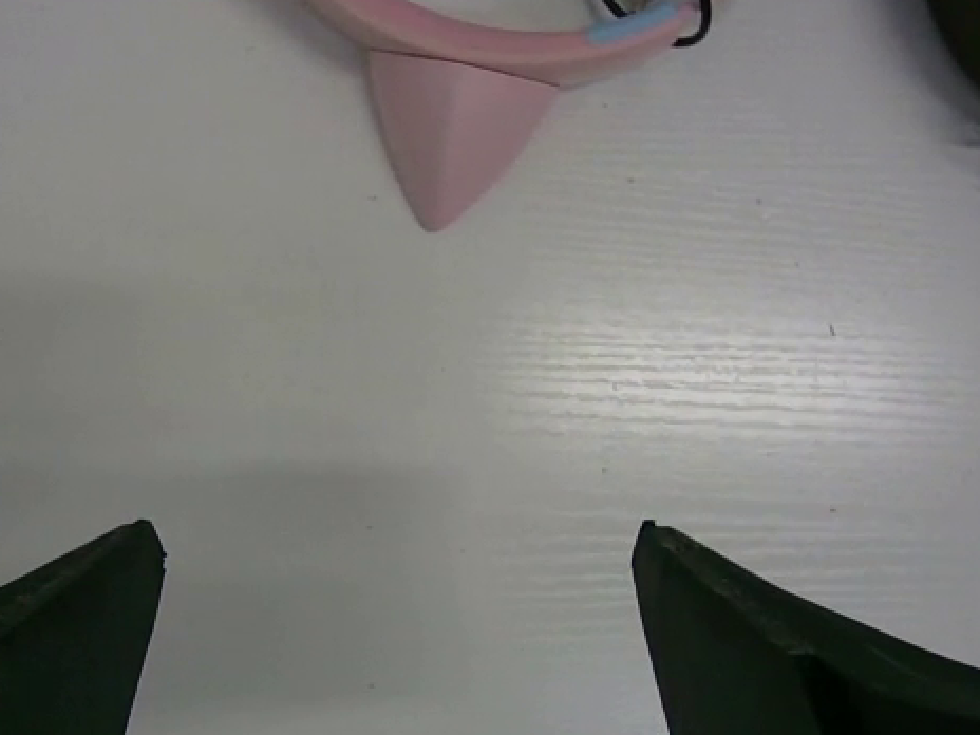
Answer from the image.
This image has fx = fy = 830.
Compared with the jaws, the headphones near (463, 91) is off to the right.
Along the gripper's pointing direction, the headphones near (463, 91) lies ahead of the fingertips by 12.7 cm.
